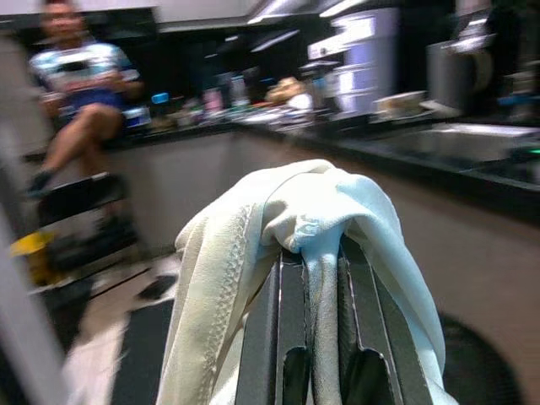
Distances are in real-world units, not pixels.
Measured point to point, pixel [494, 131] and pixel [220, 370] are 39.1 inches apart.
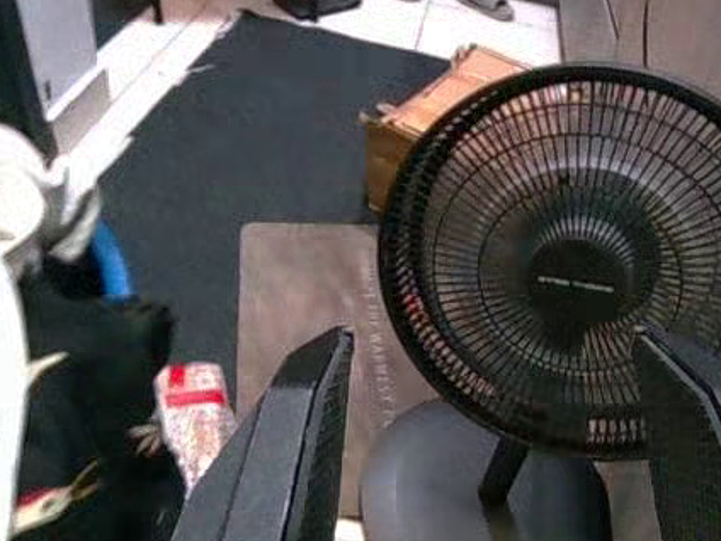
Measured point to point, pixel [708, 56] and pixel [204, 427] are 27.1 inches apart.
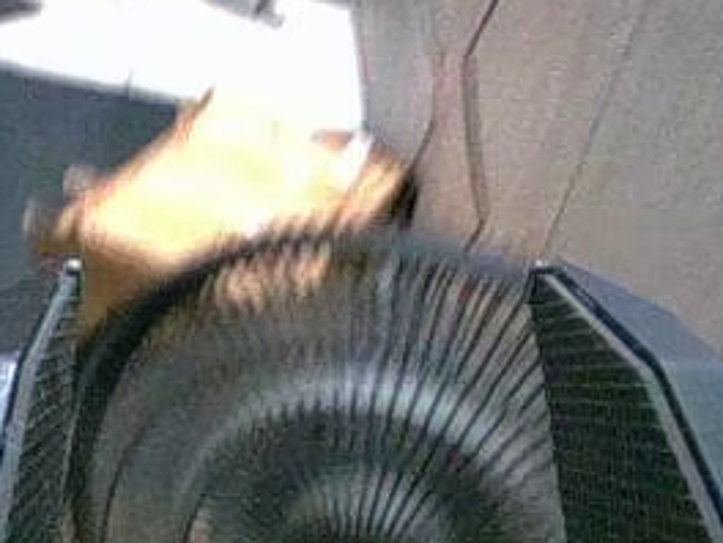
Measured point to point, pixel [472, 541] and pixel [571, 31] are 19.0 inches apart.
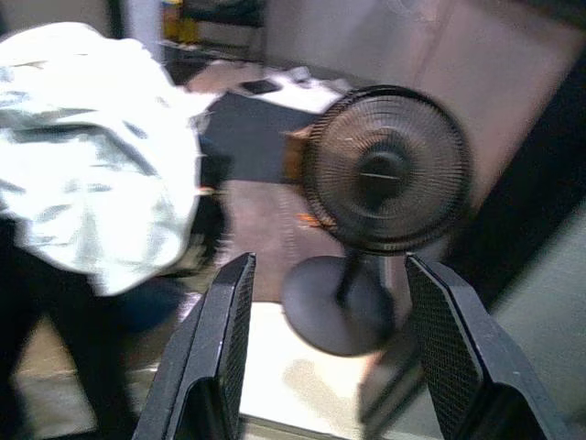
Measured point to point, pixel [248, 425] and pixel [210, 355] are 33.2 inches apart.
